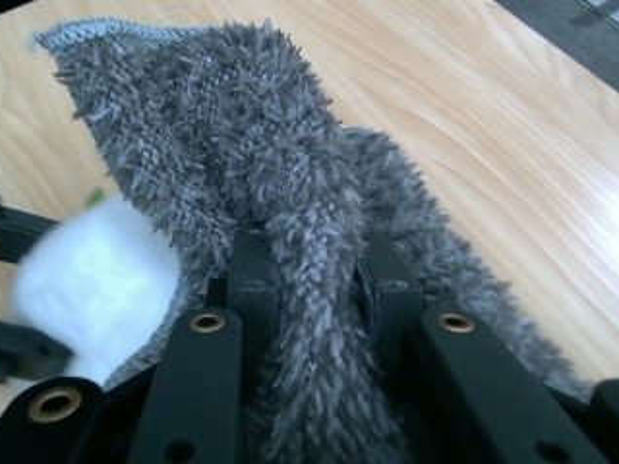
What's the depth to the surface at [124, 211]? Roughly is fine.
12 cm, roughly.
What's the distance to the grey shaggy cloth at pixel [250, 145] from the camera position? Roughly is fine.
The camera is 10 cm from the grey shaggy cloth at pixel [250, 145].
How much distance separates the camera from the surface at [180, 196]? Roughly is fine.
About 10 cm from the camera.
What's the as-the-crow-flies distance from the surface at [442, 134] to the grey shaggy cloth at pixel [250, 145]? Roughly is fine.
Around 21 cm, point to point.
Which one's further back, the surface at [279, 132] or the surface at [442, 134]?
The more distant is the surface at [442, 134].
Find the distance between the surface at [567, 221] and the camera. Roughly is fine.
Around 26 cm.
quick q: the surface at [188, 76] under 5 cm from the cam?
No.
